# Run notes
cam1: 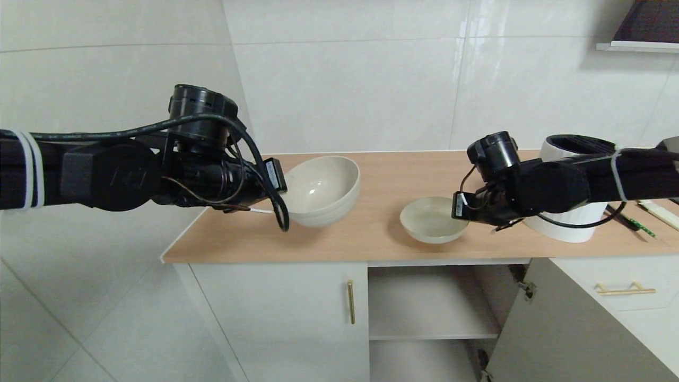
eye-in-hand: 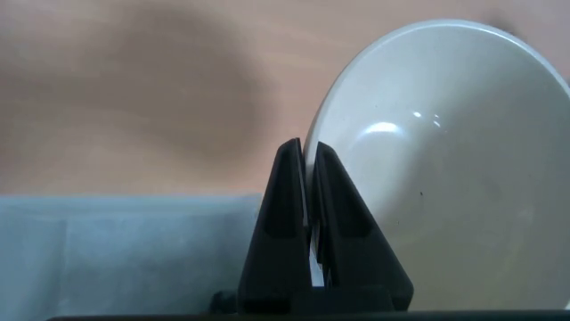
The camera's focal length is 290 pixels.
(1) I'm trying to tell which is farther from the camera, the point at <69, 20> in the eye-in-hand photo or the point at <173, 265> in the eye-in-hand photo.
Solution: the point at <173, 265> in the eye-in-hand photo
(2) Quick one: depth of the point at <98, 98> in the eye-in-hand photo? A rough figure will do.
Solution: 0.24 m
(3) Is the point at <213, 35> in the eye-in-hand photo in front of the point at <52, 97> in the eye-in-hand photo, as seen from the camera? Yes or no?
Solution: no
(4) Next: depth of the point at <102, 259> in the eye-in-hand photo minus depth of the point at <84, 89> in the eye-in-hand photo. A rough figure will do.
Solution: 0.62 m
